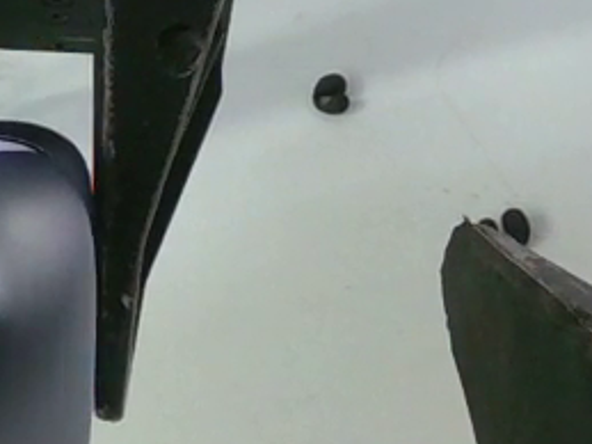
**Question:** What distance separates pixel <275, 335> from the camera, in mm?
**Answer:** about 509 mm

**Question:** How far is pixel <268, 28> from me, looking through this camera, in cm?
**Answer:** about 66.0 cm

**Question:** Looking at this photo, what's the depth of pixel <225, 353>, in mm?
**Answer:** about 505 mm

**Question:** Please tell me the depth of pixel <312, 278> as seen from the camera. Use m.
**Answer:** about 0.530 m

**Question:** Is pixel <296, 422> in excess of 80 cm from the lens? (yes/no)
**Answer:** no

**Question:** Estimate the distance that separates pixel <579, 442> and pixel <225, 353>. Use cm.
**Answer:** about 40.6 cm

